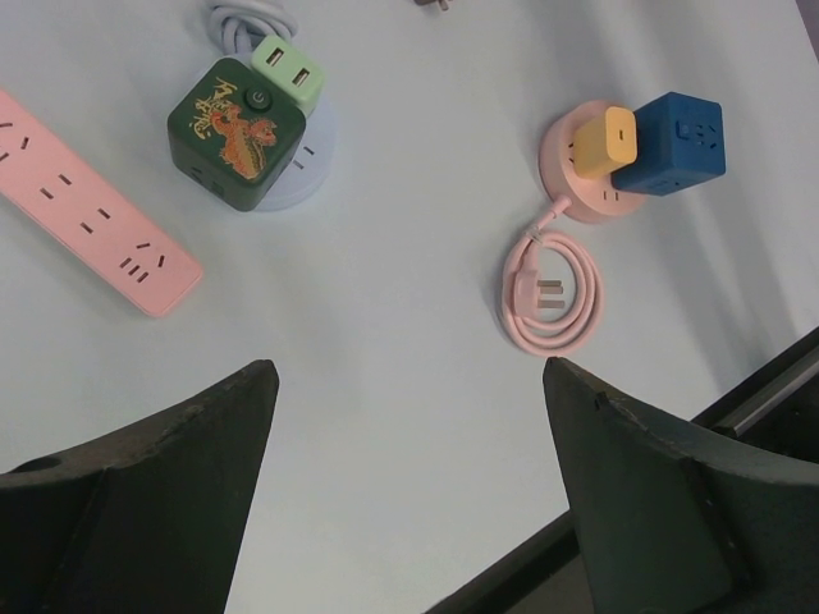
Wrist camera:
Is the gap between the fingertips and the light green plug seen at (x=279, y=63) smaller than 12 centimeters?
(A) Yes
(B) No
B
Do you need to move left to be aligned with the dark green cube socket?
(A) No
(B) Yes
B
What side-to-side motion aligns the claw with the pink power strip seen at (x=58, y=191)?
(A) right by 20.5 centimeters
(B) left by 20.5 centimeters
B
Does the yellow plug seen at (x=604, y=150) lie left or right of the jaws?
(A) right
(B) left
A
